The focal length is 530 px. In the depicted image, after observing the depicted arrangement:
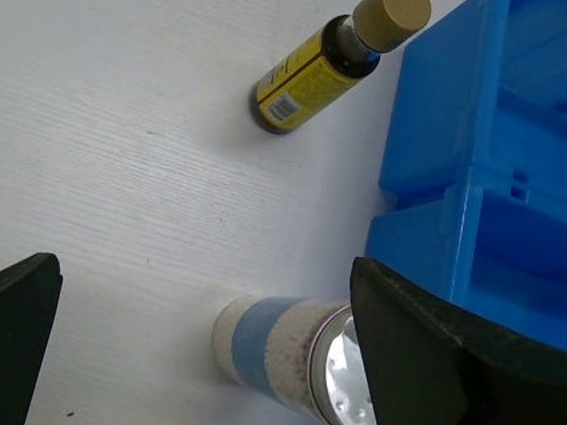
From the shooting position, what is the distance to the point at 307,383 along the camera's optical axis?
22.0 cm

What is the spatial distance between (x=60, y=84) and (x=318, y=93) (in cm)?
16.5

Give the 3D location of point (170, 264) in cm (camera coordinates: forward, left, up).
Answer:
(33.9, 7.5, -3.4)

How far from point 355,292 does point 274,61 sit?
280 mm

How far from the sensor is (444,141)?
0.348m

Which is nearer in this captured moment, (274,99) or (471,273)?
(274,99)

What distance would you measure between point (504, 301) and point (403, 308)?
37.5 centimetres

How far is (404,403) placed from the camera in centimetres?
10.8

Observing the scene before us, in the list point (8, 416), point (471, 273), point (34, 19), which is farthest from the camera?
point (471, 273)

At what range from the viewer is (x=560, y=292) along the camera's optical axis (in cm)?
47.0

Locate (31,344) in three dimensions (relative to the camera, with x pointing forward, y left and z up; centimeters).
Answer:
(12.4, 6.3, -3.3)

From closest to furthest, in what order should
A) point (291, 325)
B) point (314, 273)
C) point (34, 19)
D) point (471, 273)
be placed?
1. point (291, 325)
2. point (34, 19)
3. point (314, 273)
4. point (471, 273)

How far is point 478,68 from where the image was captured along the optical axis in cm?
33.0

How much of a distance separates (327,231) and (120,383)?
178 millimetres

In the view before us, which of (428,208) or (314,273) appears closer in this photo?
(428,208)

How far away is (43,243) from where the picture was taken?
30.8 cm

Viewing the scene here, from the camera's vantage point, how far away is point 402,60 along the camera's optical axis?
0.443m

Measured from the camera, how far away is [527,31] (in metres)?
0.410

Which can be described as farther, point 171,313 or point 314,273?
point 314,273

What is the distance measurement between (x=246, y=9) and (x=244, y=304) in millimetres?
217

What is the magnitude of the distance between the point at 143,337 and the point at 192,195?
0.099m

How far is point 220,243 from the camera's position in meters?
0.356

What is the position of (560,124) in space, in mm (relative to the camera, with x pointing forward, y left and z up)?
(503, -249, 80)
